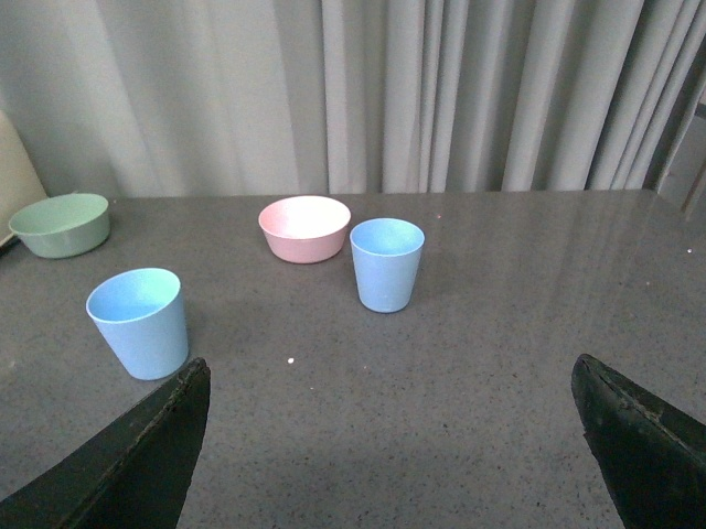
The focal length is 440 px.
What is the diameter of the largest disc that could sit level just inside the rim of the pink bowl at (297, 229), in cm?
11.8
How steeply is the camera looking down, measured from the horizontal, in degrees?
33
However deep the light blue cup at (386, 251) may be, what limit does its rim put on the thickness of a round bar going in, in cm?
7.3
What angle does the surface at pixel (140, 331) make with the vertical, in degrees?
7
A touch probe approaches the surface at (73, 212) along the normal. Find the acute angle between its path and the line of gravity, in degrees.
40
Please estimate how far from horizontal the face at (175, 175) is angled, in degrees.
88
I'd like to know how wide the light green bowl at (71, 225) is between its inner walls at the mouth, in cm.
11.1
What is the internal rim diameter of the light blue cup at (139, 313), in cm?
6.8
